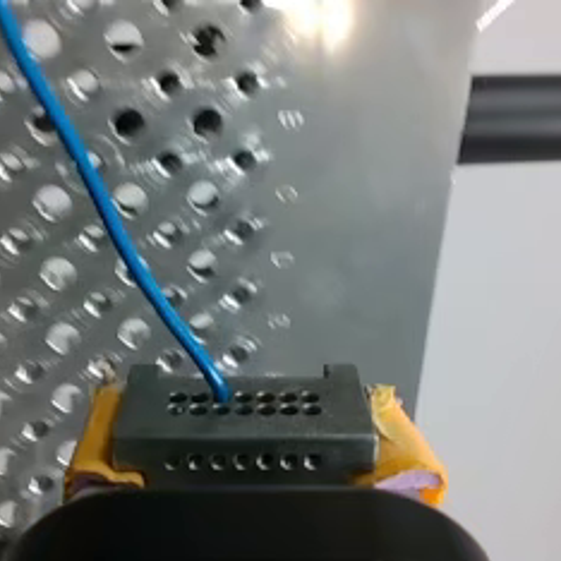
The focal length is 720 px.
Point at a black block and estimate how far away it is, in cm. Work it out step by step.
Position in the image: (248, 425)
Opposite edges: (113, 425), (370, 425)
Size in pixels = 370 − 113 = 257 px
Actual size ≈ 4.0 cm
Distance from the camera = focal length × actual size / size in pixels = 720 × 4.0 / 257 = 11.2 cm
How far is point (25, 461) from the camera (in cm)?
21.9
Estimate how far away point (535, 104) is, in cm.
23.3
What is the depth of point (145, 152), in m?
0.19
